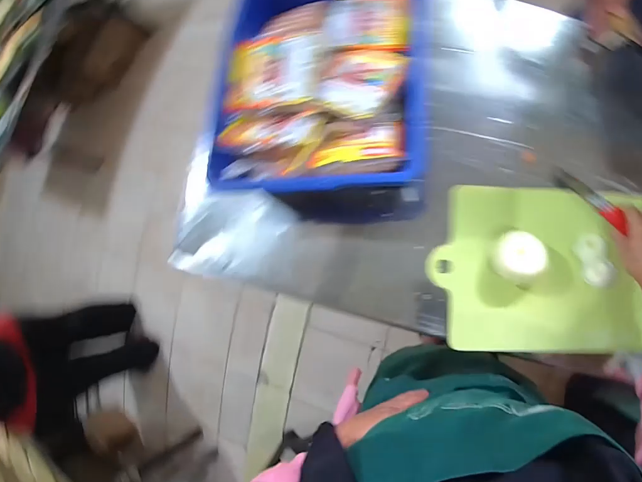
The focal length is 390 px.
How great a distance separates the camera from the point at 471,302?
50.1 cm

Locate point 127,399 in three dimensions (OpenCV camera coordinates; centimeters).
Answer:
(-98.1, 69.4, 158.0)

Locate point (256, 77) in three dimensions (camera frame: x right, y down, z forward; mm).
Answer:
(-111, -247, 551)

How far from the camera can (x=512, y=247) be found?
1.539 feet

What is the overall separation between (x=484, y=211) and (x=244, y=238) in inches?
14.88

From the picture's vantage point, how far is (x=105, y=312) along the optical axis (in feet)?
5.541

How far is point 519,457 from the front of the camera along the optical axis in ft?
0.578

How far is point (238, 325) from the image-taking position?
1.428 m

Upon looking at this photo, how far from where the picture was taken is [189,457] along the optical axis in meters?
1.503

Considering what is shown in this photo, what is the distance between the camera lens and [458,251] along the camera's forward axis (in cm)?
51.9

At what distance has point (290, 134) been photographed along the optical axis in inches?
20.54

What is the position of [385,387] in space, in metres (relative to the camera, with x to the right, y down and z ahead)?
(0.104, 0.252, 0.626)

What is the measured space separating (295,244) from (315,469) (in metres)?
0.393

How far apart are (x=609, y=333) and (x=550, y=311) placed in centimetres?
10.0

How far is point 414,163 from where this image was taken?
1.490ft
